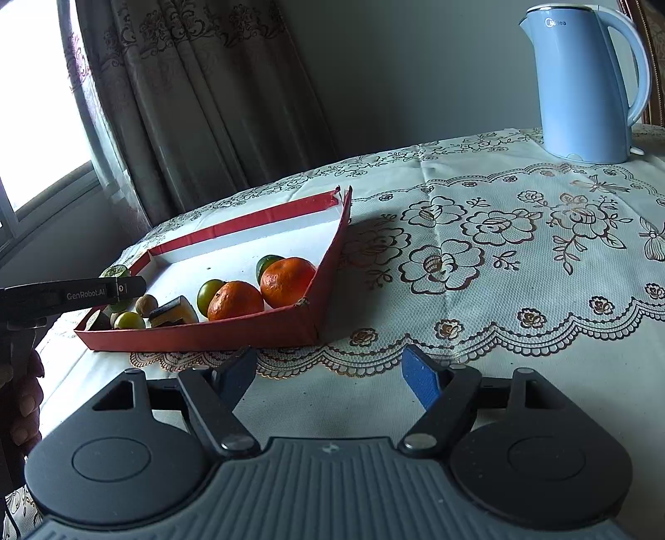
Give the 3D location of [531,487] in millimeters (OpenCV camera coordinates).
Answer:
(35, 37, 36)

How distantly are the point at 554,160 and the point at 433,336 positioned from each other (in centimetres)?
33.9

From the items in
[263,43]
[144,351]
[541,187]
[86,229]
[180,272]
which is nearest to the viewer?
[144,351]

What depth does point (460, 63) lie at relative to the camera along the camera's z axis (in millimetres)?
777

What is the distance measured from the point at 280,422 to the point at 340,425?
1.37 inches

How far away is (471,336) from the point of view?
160mm

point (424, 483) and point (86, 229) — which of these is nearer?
point (424, 483)

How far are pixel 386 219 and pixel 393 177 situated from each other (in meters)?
0.140

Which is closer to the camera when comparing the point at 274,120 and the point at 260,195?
the point at 260,195

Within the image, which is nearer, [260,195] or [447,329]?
[447,329]

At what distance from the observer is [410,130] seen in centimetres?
104.8

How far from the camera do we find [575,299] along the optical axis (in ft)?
0.489

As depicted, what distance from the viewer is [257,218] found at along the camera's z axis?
0.364 meters

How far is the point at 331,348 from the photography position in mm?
191

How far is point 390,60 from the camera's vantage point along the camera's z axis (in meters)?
0.910

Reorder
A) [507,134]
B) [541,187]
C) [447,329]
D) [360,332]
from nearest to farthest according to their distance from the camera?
[447,329] < [360,332] < [541,187] < [507,134]

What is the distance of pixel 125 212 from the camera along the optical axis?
2.545 feet

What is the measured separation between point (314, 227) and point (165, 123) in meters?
0.692

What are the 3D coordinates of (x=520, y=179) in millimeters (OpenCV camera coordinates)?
(223, -114, 301)

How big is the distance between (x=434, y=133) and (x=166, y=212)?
0.936m

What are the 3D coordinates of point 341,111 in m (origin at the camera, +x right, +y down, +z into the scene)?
(0.053, -0.677, 1.156)

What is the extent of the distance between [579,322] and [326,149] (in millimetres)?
1290

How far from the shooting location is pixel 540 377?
0.076m
